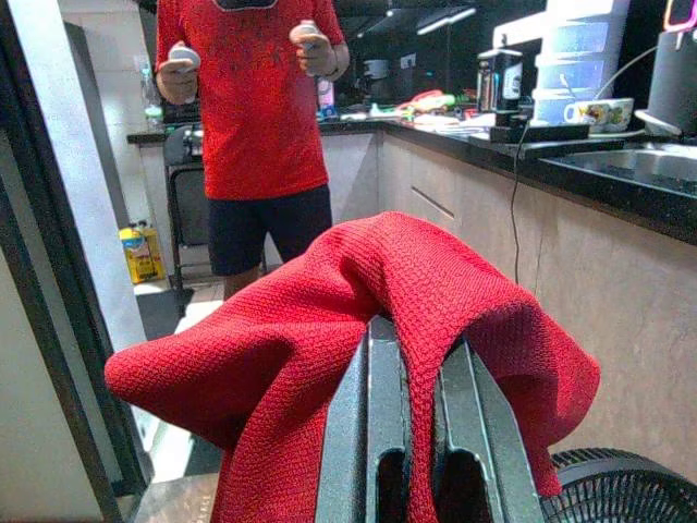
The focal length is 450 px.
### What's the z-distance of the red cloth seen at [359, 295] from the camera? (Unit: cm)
10.7 cm.

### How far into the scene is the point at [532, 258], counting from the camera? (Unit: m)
0.942 m.

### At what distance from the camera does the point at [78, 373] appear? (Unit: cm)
That's 94.9 cm.

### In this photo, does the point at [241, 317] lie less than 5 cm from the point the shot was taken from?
no

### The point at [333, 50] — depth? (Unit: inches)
Roughly 43.0 in.

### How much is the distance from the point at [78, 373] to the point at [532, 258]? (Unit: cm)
About 99.5 cm, straight-line.

